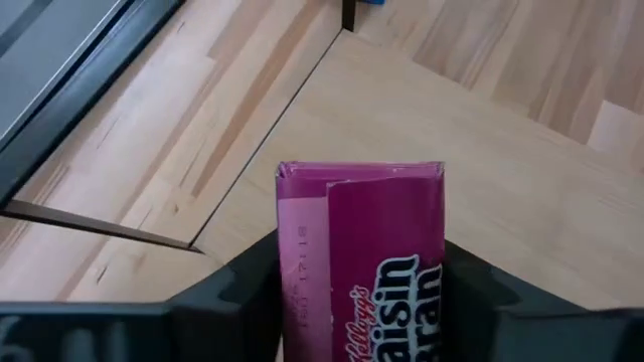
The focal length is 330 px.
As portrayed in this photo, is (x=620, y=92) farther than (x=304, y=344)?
Yes

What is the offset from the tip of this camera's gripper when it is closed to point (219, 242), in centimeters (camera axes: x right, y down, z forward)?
(-7.9, 2.0, 10.4)

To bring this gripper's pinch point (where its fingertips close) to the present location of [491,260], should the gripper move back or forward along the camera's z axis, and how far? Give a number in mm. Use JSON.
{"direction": "forward", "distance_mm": 99}

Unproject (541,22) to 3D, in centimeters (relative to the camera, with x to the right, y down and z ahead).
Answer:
(21.0, -15.6, 31.1)

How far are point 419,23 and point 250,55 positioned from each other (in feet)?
0.54

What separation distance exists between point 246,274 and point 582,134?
1.067 feet

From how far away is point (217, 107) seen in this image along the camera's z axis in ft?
0.95

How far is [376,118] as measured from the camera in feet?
0.77

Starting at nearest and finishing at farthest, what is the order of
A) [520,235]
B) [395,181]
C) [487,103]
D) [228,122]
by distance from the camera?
[395,181]
[520,235]
[487,103]
[228,122]

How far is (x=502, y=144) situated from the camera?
22.9cm

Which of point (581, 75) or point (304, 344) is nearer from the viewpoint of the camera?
point (304, 344)

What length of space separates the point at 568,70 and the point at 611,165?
118 millimetres

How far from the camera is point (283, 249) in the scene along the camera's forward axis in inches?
2.93

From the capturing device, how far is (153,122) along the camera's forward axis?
0.946ft

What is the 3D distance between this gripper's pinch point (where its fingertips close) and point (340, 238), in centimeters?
4.1

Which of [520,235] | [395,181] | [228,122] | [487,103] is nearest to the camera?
[395,181]

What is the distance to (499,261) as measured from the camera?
8.18 inches

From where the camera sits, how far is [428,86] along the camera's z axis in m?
0.24

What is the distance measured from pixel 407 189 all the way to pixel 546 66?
0.32 meters

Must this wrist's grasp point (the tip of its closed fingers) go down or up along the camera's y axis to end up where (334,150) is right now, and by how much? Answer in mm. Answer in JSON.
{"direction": "up", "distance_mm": 43}

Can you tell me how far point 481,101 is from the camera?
239 mm

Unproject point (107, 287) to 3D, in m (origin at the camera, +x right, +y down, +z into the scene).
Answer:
(-0.169, 0.080, 0.252)

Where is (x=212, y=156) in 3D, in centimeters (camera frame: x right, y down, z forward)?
(-9.5, -2.4, 27.9)

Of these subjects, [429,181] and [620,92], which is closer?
[429,181]

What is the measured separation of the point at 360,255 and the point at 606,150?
313 millimetres

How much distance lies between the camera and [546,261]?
0.680ft
